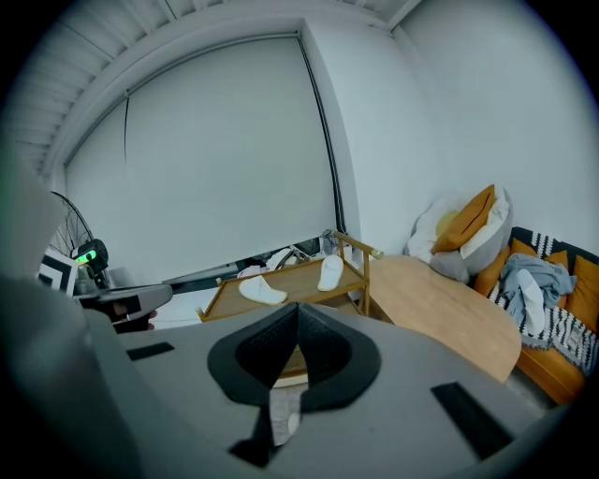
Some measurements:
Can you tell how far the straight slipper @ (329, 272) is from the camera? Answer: I'd estimate 56.9 centimetres.
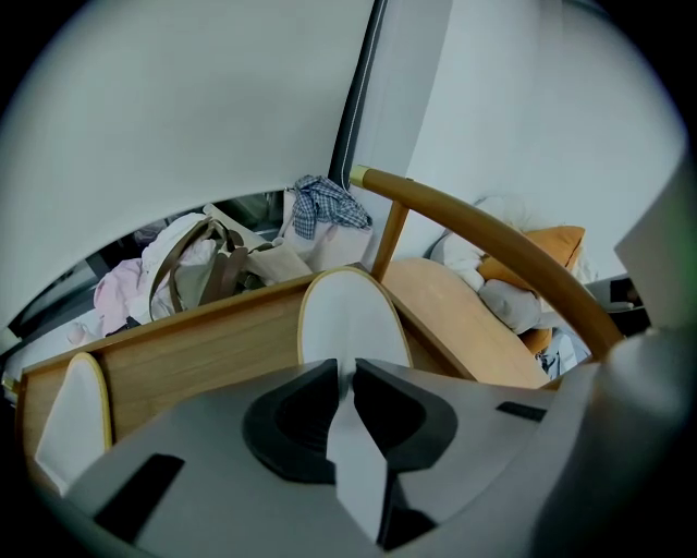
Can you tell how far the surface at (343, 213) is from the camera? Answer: I'd estimate 39.5 centimetres.
